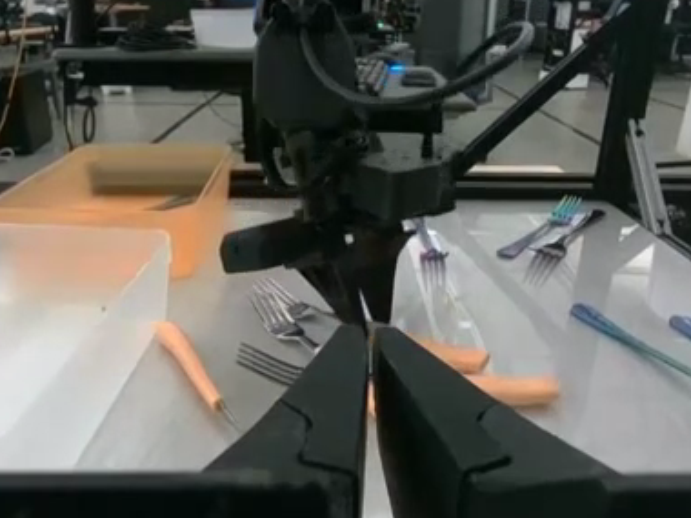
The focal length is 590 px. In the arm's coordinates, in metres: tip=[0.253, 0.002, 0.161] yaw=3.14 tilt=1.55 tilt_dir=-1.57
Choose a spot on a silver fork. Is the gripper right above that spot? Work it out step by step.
Silver fork: at (280, 324)
Going straight down, the gripper lands: below the picture
Gap right in the picture ≈ -0.038 m
Gap up in the picture ≈ 0.324 m
Picture right, in the arm's axes = (cos(yaw), sin(yaw)) = (cos(3.14), sin(3.14)) = (-1.000, 0.002)
Picture up, in the arm's axes = (-sin(yaw), cos(yaw)) = (-0.002, -1.000)
Move = gap right · picture right + gap up · picture up = -0.038 · (-1.000, 0.002) + 0.324 · (-0.002, -1.000) = (0.037, -0.324) m
Target = tip + move = (0.253, 0.002) + (0.037, -0.324) = (0.290, -0.322) m
Distance to move = √(0.037² + (-0.324)²) = 0.326 m
Lined up (within 0.02 m)? 0.326 ≥ 0.02, so no
